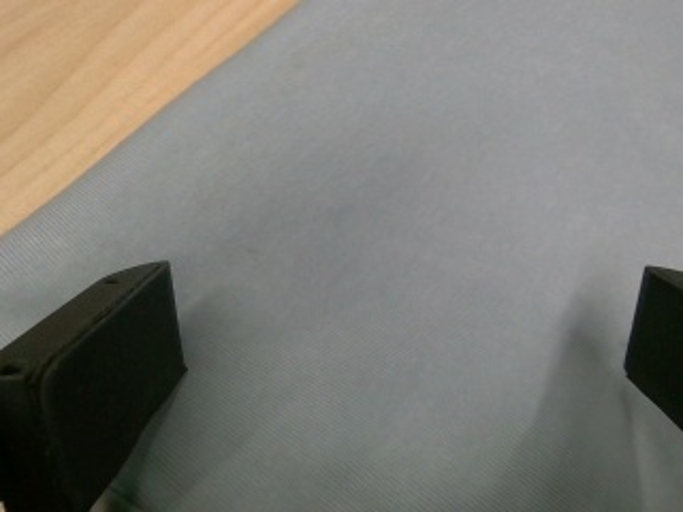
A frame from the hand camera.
Compute the depth of the surface at x=118, y=391 in camera coordinates. Reply in plain English. 7 cm from the camera.
Estimate how far the surface at x=118, y=391 lies from the surface at x=299, y=135 in the physical scene. Reply in plain English. Roughly 9 cm in a straight line.
The surface at x=564, y=163 is further than the surface at x=227, y=327 by how much? Reply in plain English. Around 3 cm deeper.
How much extra depth does the surface at x=299, y=135 have over the surface at x=607, y=333? Reply in plain English. The gap is 2 cm.
By what amount is the surface at x=628, y=22 deeper than the surface at x=547, y=237? Reply in plain English. It's 3 cm deeper.
